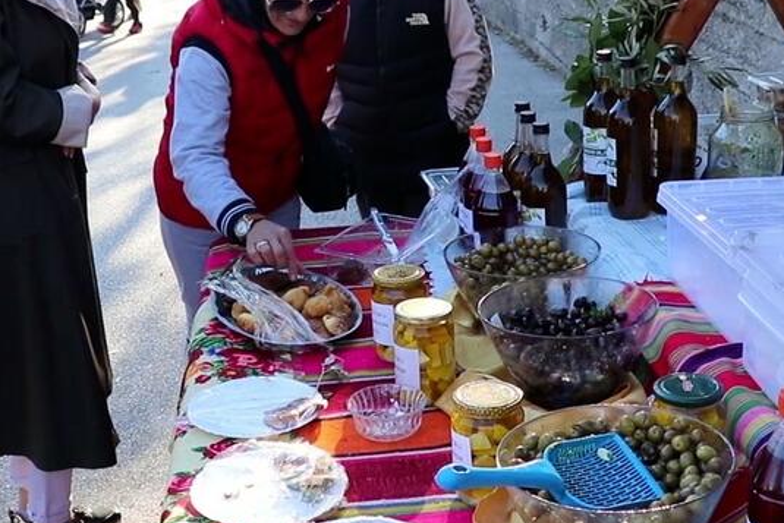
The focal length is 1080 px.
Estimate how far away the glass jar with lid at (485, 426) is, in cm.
162.9
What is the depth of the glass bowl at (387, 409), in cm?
187.1
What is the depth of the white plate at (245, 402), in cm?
196.9
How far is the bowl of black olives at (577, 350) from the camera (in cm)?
183.6
